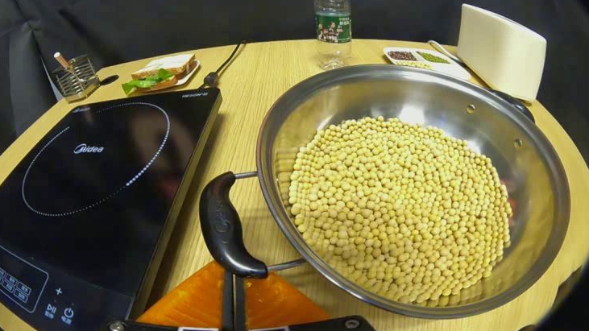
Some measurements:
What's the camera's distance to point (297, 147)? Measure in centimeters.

About 24.5 centimeters

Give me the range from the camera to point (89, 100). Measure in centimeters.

About 39.2 centimeters

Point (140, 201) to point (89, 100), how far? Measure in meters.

About 0.420 meters

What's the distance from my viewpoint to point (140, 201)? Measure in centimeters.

About 16.5 centimeters

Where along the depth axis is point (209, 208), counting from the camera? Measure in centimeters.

About 13.5 centimeters

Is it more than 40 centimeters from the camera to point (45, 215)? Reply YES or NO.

NO

